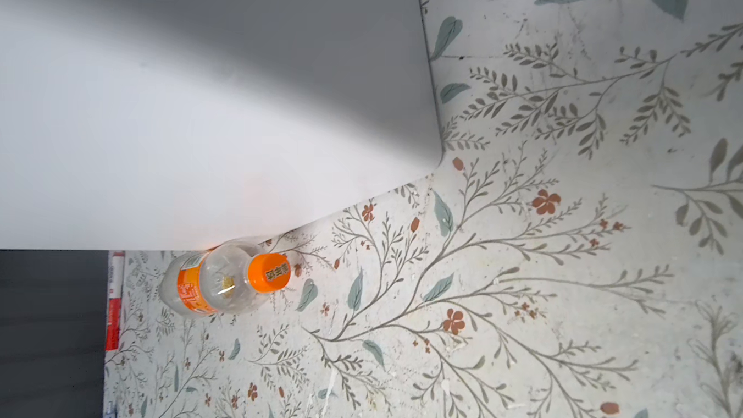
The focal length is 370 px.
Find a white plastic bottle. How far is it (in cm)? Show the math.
Pixel: (219, 280)
Edges: (216, 248), (233, 313)
Size in the image = √((233 - 216)² + (313 - 248)²) = 67 px
Real size ≈ 5.6 cm
Depth = focal length × real size / size in the image = 370 × 5.6 / 67 = 30.9 cm
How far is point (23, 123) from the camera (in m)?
0.126
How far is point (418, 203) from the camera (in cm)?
26.2
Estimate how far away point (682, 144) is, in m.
0.173
